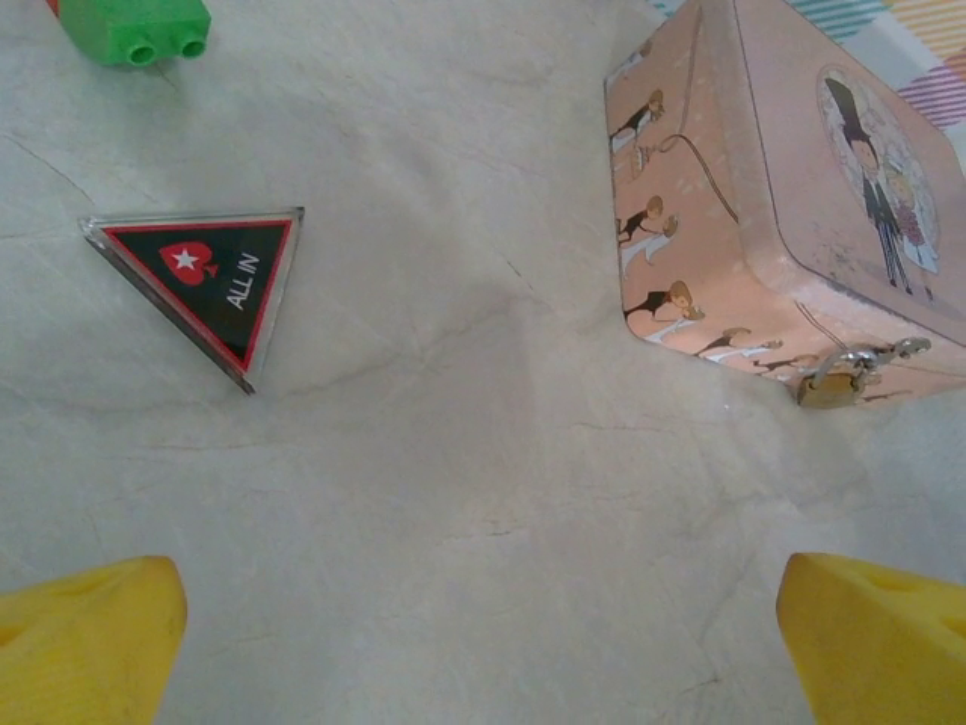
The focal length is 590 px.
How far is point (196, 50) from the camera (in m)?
0.193
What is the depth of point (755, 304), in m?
0.257
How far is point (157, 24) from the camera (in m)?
0.178
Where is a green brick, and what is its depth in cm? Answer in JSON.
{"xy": [144, 27], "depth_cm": 17.6}
